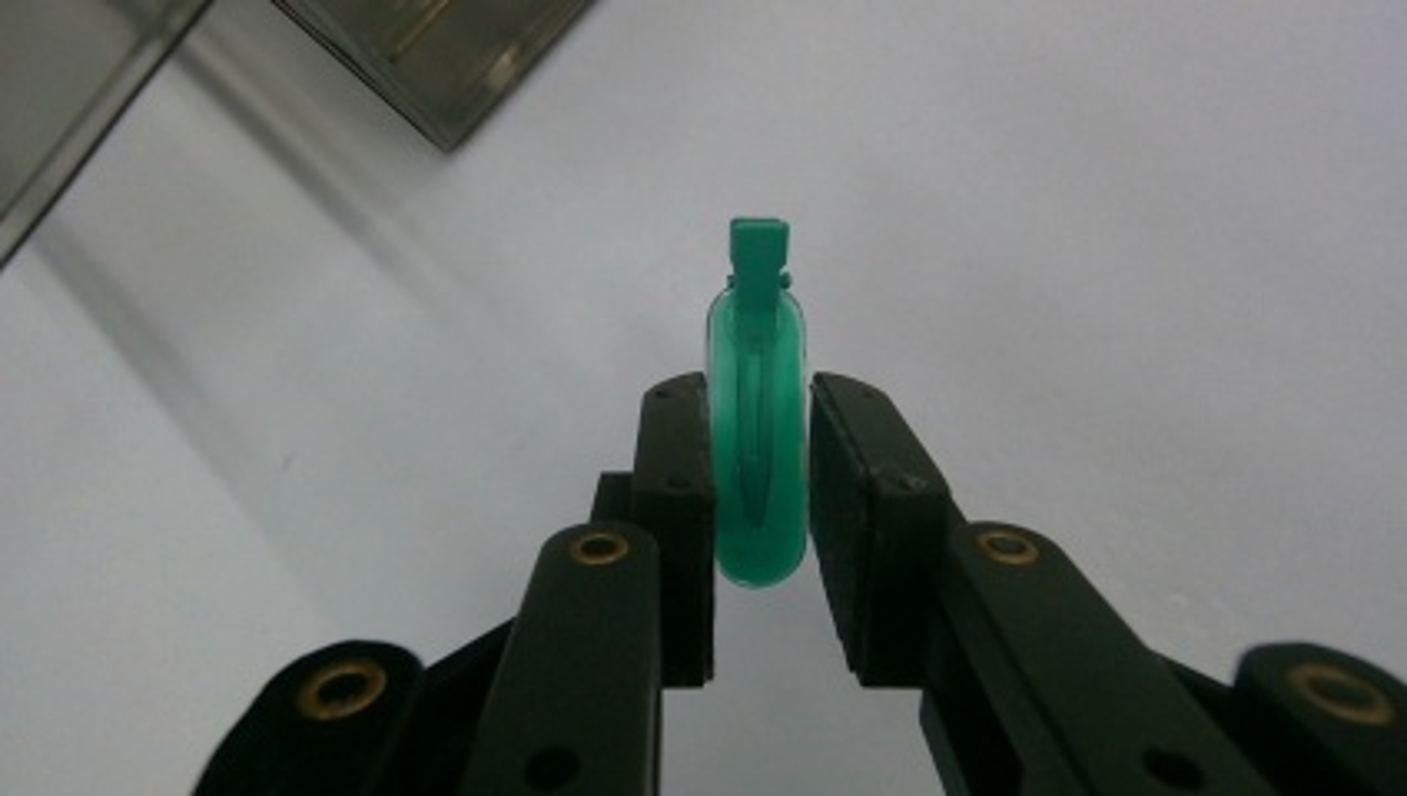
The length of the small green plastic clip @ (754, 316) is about 0.05 meters.
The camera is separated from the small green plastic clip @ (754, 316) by 0.10 meters.
